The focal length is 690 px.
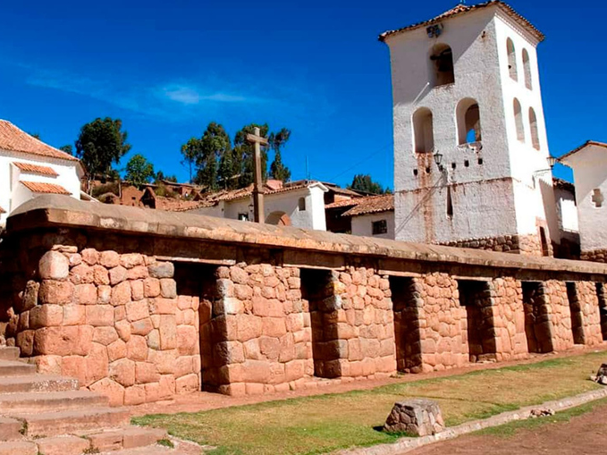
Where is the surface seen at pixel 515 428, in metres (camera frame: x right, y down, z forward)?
(2.10, 1.99, 6.85)

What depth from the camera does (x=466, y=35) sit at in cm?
2646

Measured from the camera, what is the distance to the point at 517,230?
82.2 feet

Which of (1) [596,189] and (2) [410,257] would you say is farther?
(1) [596,189]

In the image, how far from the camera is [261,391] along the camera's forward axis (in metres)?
8.48

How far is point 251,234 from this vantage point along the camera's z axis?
8500mm

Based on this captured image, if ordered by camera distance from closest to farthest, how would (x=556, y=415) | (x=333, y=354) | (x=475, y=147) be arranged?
(x=556, y=415), (x=333, y=354), (x=475, y=147)

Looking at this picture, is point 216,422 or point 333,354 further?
point 333,354

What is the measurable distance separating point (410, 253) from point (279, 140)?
60.1 m

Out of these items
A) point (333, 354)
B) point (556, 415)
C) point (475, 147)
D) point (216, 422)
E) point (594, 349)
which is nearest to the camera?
point (216, 422)

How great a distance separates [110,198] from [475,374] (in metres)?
48.1

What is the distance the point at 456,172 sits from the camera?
26354 millimetres

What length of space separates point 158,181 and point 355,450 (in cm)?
6328

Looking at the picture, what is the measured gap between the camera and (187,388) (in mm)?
8049

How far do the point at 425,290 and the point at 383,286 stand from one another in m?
1.10

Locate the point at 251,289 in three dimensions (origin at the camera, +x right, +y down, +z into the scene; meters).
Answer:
(-0.65, 0.77, 8.64)

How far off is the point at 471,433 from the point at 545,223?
2238 centimetres

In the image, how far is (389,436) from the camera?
6.03 metres

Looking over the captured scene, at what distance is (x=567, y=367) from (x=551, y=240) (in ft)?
54.8

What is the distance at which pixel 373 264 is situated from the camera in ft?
35.0

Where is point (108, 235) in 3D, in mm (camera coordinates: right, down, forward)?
(-2008, 83, 7126)

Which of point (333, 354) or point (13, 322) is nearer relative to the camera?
point (13, 322)

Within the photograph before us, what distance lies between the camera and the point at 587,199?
86.9 feet
